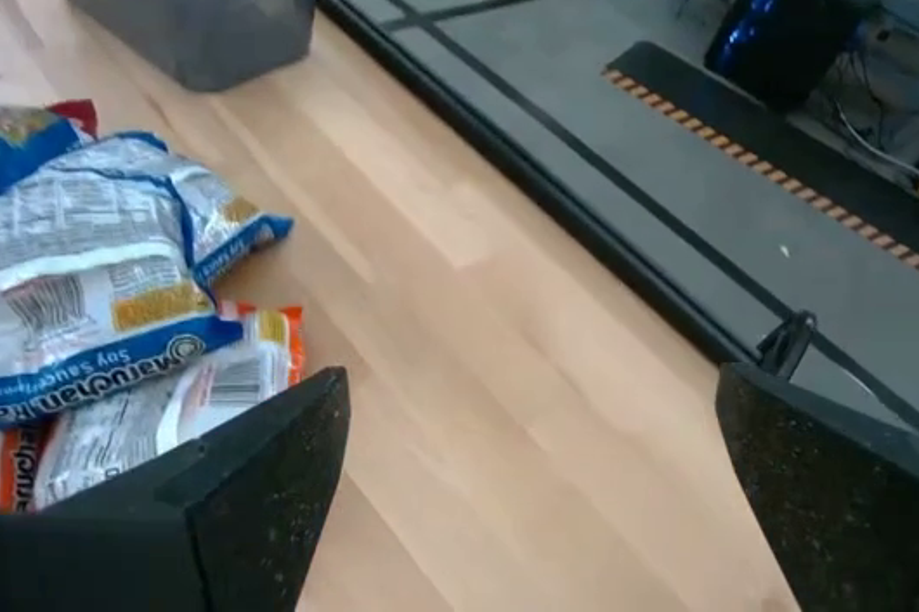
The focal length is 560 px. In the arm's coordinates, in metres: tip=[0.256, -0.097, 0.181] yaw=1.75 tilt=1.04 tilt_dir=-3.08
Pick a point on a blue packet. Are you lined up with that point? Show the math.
Blue packet: at (59, 273)
Where the gripper would land if it went straight down: (419, 591)
Error right in the image ~ -0.166 m
Error up in the image ~ 0.097 m
Image right, in the arm's axes = (cos(yaw), sin(yaw)) = (cos(1.75), sin(1.75)) = (-0.178, 0.984)
Image up, in the arm's axes = (-sin(yaw), cos(yaw)) = (-0.984, -0.178)
Move = error right * image right + error up * image up = -0.166 * (-0.178, 0.984) + 0.097 * (-0.984, -0.178) = (-0.066, -0.181) m
Target = tip + move = (0.256, -0.097) + (-0.066, -0.181) = (0.190, -0.278) m
Length of the move = sqrt((-0.066)**2 + (-0.181)**2) = 0.193 m
Lined up (within 0.02 m)? 0.193 >= 0.02, so no
